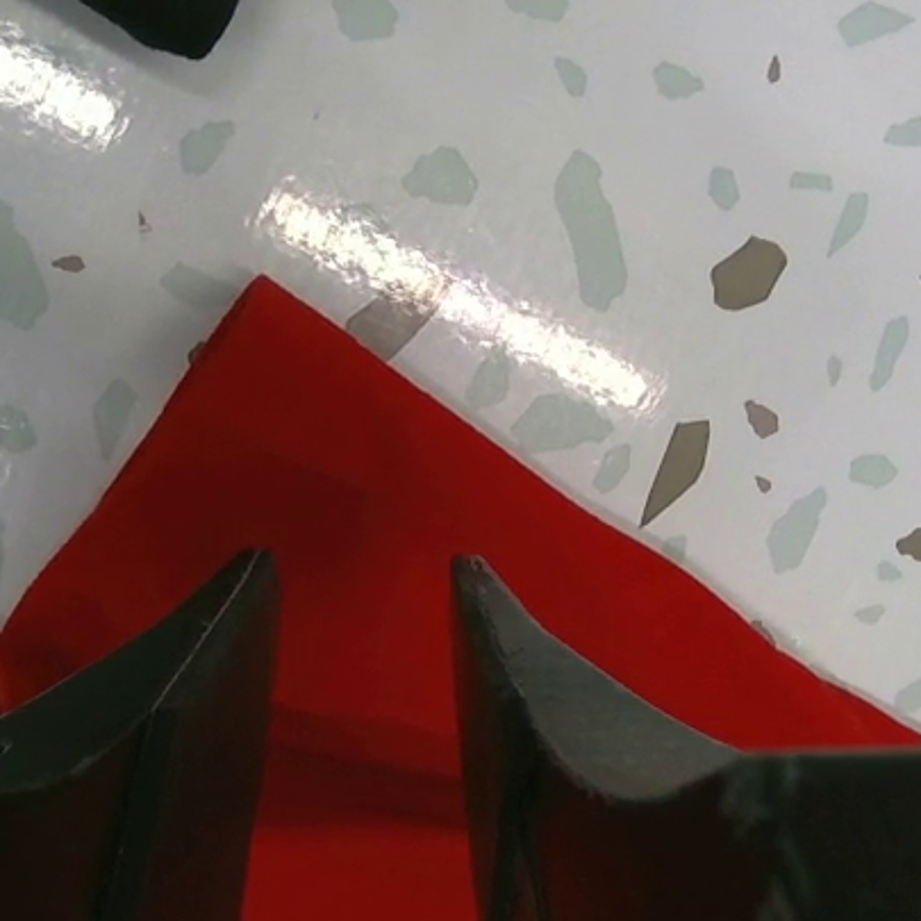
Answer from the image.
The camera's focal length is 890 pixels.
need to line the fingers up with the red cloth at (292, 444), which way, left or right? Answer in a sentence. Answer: That's left.
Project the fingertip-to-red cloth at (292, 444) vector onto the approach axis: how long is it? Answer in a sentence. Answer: It's 3.1 centimetres.
